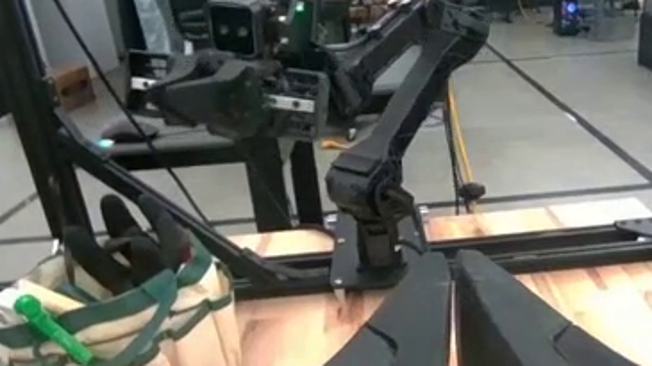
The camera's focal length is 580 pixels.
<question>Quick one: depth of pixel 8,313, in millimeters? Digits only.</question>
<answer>482</answer>
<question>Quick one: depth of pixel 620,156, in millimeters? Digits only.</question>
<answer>3158</answer>
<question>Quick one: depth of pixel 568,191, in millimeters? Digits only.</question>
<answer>2821</answer>
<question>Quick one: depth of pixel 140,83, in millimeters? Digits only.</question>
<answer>524</answer>
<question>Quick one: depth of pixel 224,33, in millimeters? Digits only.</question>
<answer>508</answer>
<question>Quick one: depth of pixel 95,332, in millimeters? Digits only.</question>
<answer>494</answer>
